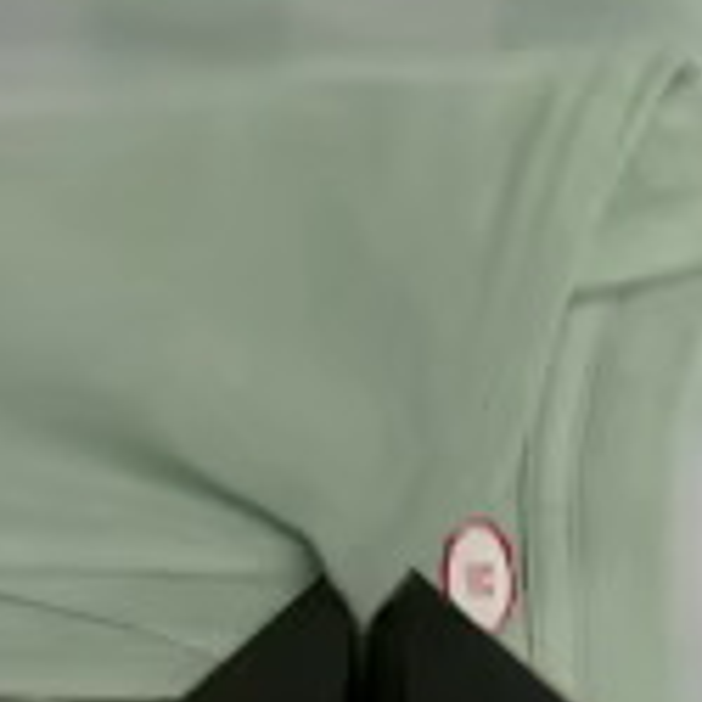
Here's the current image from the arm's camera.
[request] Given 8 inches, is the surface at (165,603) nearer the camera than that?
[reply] no
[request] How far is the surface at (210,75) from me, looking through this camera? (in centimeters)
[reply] about 27.1 centimeters
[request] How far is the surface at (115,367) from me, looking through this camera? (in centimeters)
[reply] about 26.7 centimeters
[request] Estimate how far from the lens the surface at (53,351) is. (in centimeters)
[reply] about 26.7 centimeters
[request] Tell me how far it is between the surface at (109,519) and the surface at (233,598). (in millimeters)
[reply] about 31 millimeters
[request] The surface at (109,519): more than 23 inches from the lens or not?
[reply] no
